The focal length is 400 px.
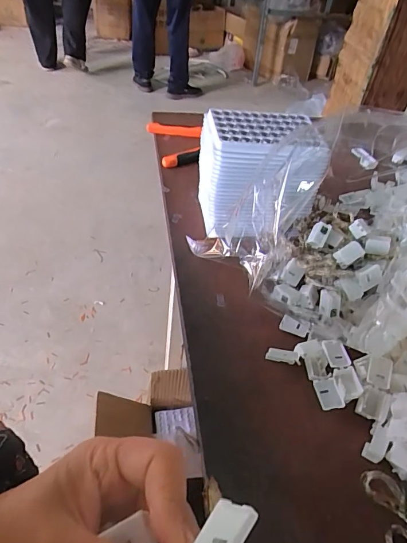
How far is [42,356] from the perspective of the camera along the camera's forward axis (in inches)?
44.75

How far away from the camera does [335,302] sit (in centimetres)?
38.4

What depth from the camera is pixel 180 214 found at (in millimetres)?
525

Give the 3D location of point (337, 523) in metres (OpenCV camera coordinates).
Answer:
(0.097, 0.182, 0.288)

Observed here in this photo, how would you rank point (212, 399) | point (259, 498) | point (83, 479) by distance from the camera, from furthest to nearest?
point (212, 399) > point (259, 498) > point (83, 479)

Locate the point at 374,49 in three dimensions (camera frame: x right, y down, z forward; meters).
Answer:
(0.534, -0.696, 1.242)

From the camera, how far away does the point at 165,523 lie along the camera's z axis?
0.16 metres

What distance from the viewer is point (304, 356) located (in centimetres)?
37.2

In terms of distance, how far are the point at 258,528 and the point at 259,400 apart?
0.309 feet

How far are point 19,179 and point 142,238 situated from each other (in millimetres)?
667

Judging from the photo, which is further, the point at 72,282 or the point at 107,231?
the point at 107,231

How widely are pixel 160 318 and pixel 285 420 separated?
3.235ft

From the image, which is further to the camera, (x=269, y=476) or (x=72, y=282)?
(x=72, y=282)

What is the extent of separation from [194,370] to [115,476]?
0.18 m

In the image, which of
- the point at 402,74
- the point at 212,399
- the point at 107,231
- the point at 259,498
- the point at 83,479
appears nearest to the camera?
the point at 83,479

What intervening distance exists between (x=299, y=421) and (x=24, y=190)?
1699mm

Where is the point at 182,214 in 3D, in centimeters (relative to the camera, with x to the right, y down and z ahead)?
(-2.8, -7.5, 52.5)

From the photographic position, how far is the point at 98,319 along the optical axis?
1269mm

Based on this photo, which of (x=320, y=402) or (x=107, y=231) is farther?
(x=107, y=231)

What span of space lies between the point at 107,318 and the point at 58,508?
1.12 m

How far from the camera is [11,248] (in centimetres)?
147.2

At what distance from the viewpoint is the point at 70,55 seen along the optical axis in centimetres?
249.3

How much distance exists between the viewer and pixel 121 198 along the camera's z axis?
5.933 feet
